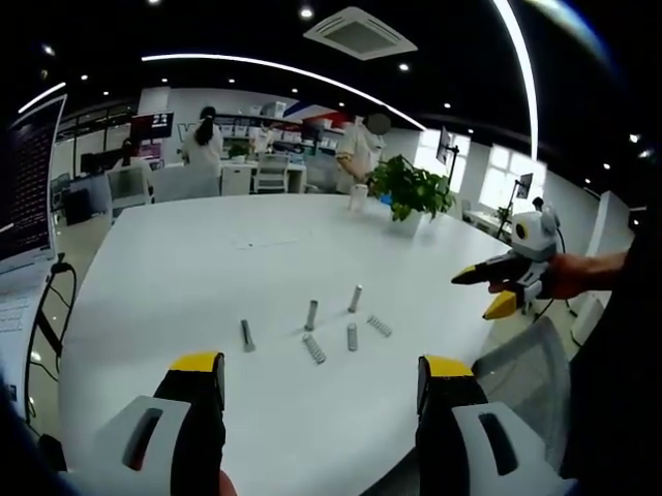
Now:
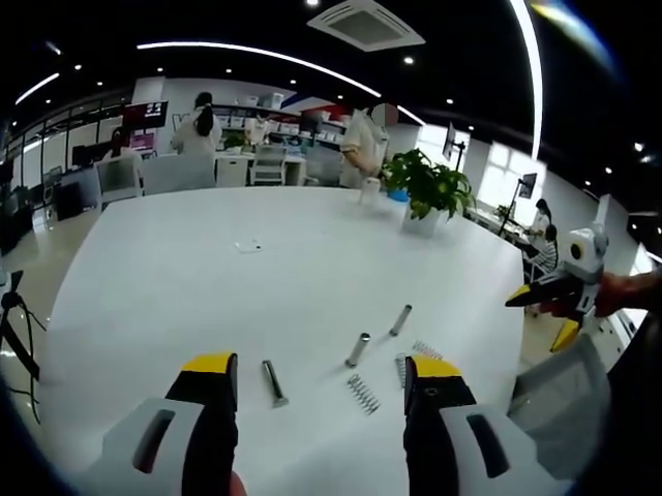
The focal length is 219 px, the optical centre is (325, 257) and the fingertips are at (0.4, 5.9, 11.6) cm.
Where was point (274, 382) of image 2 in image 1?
[245, 332]
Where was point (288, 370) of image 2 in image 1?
[259, 329]
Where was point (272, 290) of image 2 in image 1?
[259, 278]
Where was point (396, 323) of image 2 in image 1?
[352, 302]
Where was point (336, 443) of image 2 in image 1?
[287, 383]
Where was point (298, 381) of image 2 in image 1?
[267, 338]
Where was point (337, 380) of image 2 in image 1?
[296, 339]
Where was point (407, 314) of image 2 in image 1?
[358, 295]
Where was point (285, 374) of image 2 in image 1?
[257, 331]
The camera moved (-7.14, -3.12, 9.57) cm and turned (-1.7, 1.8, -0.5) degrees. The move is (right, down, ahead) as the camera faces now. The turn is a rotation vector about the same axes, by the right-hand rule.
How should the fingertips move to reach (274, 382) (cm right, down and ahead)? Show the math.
Match in image 1: (245, 332)
Lens distortion: too large to triangulate
Depth by eye ≈ 21.1 cm
Right of the camera ≈ -5.7 cm
Down from the camera ≈ 14.0 cm
Offset = (right, down, depth) - fingertips = (-5.7, 14.0, 21.1) - (0.4, 5.9, 11.6) = (-6.1, 8.1, 9.5) cm
Between the fingers? no
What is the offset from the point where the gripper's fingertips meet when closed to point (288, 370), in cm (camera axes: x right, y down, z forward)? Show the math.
Match in image 1: (259, 329)
Lens distortion: too large to triangulate
Depth by eye ≈ 23.8 cm
Right of the camera ≈ -4.5 cm
Down from the camera ≈ 13.7 cm
Offset = (right, down, depth) - fingertips = (-4.5, 13.7, 23.8) - (0.4, 5.9, 11.6) = (-4.9, 7.8, 12.2) cm
Between the fingers? no
